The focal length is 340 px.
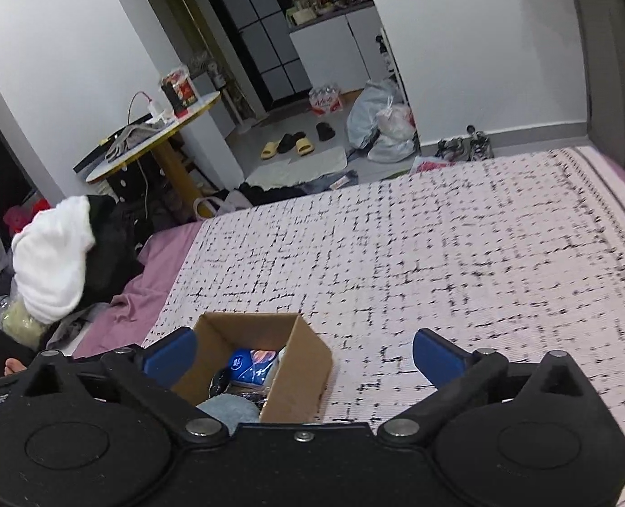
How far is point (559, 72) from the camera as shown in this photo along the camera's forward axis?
104.3 cm

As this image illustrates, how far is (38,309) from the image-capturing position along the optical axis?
66.1 cm

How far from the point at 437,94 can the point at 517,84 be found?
392 millimetres

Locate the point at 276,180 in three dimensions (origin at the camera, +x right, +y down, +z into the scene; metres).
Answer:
(-0.207, -0.427, 1.930)

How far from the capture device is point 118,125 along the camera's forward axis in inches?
61.56

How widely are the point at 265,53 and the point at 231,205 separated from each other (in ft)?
7.768

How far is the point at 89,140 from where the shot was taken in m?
1.460

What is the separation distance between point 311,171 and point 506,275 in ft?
5.074

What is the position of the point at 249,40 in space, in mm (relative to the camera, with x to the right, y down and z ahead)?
(-606, -2093, 2804)

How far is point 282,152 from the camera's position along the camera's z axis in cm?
223.4

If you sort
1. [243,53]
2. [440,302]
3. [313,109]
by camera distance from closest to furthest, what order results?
[440,302], [313,109], [243,53]

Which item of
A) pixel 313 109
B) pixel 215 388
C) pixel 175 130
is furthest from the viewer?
pixel 313 109

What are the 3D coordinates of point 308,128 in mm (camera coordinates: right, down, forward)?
(-24, -939, 2425)

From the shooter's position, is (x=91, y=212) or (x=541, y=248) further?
(x=91, y=212)

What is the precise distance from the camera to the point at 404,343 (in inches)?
15.20

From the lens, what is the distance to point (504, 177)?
20.45 inches

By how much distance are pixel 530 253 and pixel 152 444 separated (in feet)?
1.579

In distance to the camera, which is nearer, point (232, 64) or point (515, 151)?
point (515, 151)

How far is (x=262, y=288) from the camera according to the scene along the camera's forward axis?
0.569m

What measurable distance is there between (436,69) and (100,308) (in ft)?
5.009

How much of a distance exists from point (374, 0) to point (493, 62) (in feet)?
1.878

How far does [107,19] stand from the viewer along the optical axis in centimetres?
120.6

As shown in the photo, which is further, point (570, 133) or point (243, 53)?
point (243, 53)
